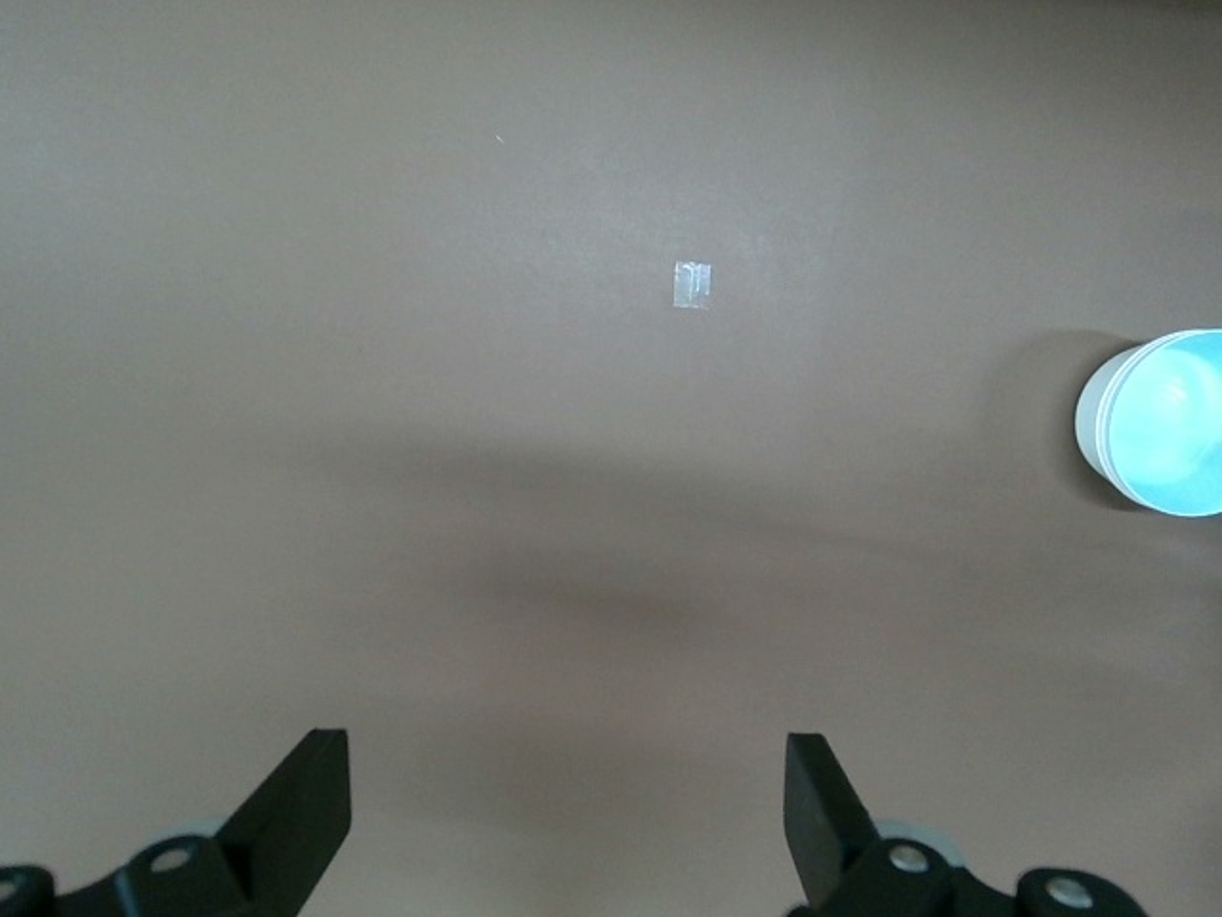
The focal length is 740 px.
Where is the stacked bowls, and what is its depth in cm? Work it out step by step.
Pixel: (1163, 426)
Opposite edges: (1147, 342), (1147, 507)
Apparent span = 507 - 342 = 165 px
Actual span ~ 10.9 cm
Distance from the camera = focal length * actual span / apparent span = 740 * 10.9 / 165 = 48.9 cm
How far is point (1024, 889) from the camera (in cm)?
9.7
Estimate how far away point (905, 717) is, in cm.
55.9
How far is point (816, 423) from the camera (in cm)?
52.4
